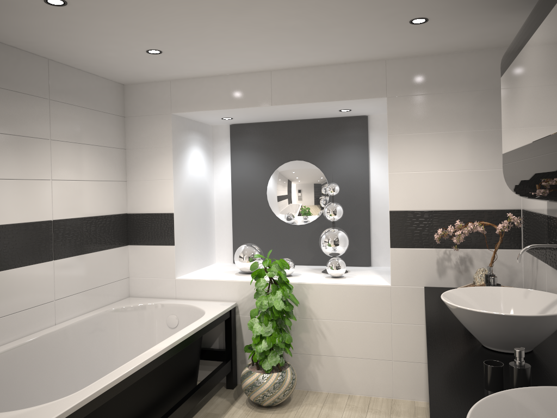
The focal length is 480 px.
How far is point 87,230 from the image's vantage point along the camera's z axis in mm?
3699

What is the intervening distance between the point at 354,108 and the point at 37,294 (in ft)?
9.03

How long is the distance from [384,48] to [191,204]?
7.14 ft

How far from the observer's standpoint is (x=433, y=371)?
1.91 meters

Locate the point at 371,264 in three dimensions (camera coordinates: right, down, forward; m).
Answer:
(0.86, 0.66, 4.46)

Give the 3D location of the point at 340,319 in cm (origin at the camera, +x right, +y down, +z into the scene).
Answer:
(48, 97, 370)

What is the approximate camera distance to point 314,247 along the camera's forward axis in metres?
4.58

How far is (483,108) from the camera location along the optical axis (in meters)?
3.39

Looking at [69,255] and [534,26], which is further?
[69,255]

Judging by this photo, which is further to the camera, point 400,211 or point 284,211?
point 284,211

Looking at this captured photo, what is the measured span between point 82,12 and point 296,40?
4.14 ft

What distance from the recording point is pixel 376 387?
3629 millimetres

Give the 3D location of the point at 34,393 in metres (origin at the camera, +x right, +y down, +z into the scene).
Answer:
(-1.52, 1.25, 3.00)

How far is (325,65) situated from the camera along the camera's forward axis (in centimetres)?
370

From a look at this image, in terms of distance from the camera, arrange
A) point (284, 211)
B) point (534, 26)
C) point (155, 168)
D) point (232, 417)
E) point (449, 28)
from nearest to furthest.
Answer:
point (534, 26) < point (449, 28) < point (232, 417) < point (155, 168) < point (284, 211)

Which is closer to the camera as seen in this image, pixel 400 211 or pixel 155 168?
pixel 400 211

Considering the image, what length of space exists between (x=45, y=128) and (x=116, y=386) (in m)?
1.86

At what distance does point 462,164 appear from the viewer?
344cm

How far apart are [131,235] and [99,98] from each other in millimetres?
1188

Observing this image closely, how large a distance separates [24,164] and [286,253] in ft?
7.99

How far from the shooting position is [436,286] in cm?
350

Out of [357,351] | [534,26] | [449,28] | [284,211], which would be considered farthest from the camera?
[284,211]

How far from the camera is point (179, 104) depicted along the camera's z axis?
4056 mm
